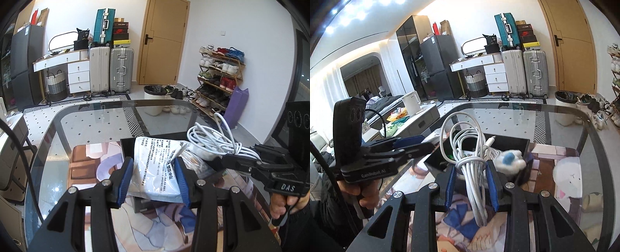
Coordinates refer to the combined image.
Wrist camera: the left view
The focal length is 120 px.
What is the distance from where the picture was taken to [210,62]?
52.49 inches

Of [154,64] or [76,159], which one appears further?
[154,64]

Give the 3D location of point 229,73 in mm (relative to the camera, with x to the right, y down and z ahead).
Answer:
(902, -669, 1105)

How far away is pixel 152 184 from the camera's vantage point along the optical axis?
0.11 m

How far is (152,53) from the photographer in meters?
2.00

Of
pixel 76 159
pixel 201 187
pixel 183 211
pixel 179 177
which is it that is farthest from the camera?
pixel 76 159

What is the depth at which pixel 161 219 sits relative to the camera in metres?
0.16

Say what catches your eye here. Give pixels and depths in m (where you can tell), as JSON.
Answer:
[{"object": "printed mat", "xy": [93, 166], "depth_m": 0.230}, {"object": "white plastic packet", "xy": [157, 164], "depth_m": 0.118}, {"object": "black open box", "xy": [128, 147], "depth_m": 0.222}, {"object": "bin", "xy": [155, 97]}, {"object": "glass table", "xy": [93, 120]}, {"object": "shoe rack", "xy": [219, 78], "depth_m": 1.400}]

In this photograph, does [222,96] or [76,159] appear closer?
[76,159]

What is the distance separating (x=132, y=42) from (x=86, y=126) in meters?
2.11

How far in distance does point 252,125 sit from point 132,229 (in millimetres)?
1679

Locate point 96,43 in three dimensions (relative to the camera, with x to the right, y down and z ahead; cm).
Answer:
(-83.1, -121.2, 122.8)

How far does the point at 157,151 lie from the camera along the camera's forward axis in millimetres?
128

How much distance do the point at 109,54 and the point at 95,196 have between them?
1.82 meters

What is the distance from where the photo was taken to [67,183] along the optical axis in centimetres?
17.9

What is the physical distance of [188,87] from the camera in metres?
2.28

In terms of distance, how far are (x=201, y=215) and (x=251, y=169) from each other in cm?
9.9

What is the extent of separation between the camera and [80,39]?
1070 millimetres
